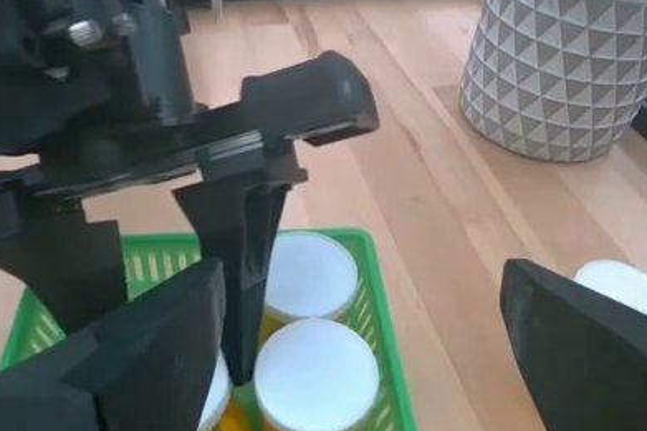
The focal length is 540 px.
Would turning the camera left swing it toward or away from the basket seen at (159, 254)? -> toward
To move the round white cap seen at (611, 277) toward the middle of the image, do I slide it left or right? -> left
